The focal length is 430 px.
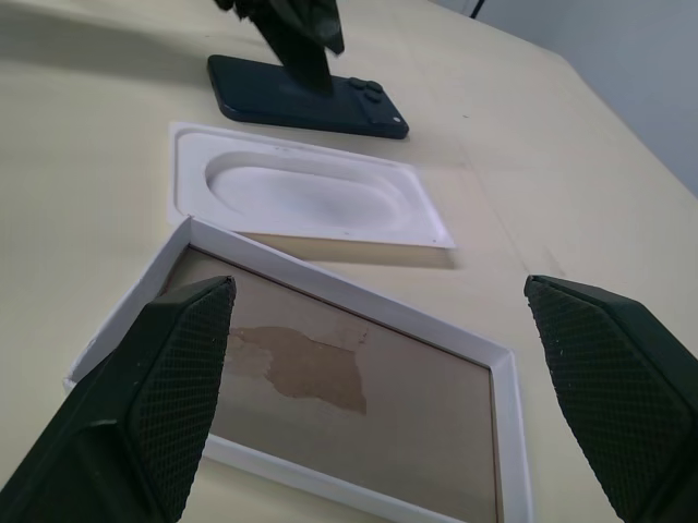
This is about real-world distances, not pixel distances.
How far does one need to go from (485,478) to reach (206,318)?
0.546 feet

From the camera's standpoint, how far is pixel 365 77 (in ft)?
1.446

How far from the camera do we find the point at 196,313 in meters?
0.079

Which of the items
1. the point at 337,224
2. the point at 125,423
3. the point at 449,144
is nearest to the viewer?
the point at 125,423

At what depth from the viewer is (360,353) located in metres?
0.214

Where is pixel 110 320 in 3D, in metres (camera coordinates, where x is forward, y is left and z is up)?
(0.162, 0.088, -0.023)

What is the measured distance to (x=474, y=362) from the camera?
23.6 centimetres

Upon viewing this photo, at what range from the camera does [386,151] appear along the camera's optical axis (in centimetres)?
35.8

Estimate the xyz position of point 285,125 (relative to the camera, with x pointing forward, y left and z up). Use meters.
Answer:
(0.325, 0.044, 0.103)

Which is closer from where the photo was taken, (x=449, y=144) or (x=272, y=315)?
(x=272, y=315)

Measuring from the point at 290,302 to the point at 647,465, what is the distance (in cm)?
17.0

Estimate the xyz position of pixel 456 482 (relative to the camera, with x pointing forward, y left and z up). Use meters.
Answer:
(0.188, -0.050, -0.097)

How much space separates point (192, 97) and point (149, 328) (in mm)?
284

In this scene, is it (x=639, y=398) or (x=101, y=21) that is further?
(x=101, y=21)

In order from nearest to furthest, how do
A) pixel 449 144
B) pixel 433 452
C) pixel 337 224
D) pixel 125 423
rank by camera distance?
pixel 125 423 < pixel 433 452 < pixel 337 224 < pixel 449 144

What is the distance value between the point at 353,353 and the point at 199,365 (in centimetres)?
14.0

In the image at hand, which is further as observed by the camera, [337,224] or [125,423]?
[337,224]

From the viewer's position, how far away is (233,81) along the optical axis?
1.068 feet

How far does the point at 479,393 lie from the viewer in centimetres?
22.4

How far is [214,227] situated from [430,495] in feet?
0.512

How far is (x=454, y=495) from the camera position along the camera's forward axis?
0.602 feet

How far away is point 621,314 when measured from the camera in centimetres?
7.3

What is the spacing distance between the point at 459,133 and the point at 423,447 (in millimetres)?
330
